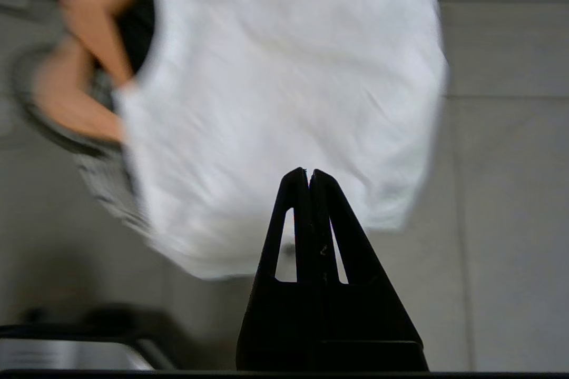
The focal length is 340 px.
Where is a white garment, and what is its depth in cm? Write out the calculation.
Location: (286, 85)
Edges: (127, 139), (431, 139)
Span in pixels = 431 - 127 = 304 px
Actual span ~ 30.8 cm
Distance from the camera = focal length * actual span / span in pixels = 340 * 30.8 / 304 = 34.4 cm
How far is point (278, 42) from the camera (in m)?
0.364
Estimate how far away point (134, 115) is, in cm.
35.2
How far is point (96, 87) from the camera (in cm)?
38.3
